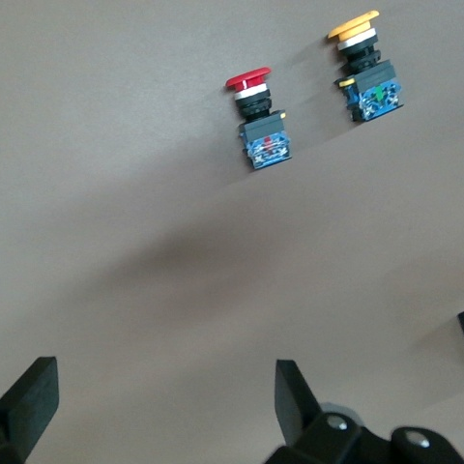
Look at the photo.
<question>From the camera's perspective on the wrist, up or down to point at the red-capped button at 253,77?</question>
<answer>up</answer>
<question>how much further forward from fingertips to the red-capped button at 253,77
I need it in m. No need to be exact.</question>
<answer>0.15</answer>
<question>Does the red-capped button at 253,77 appear on the right-hand side relative to the gripper? True or false?</question>
<answer>True</answer>
